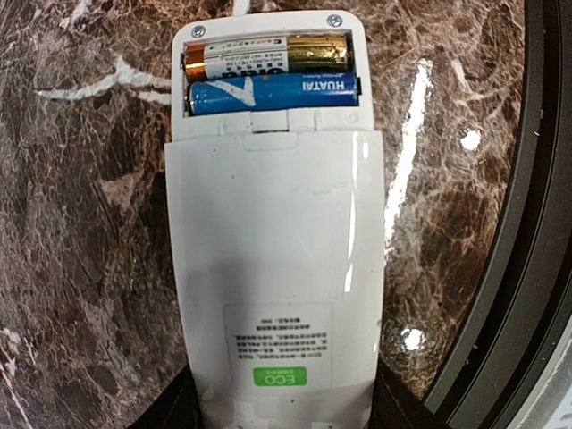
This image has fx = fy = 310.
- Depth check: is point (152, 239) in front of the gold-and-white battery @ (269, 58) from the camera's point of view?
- No.
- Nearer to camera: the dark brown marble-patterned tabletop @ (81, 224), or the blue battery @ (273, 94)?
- The blue battery.
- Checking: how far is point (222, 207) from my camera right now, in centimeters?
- Approximately 7.2 centimeters.
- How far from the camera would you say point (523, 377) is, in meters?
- Approximately 0.089 meters.
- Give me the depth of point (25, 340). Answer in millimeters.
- Approximately 111 millimeters.
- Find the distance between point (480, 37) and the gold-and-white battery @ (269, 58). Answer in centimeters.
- Approximately 7.3 centimeters.
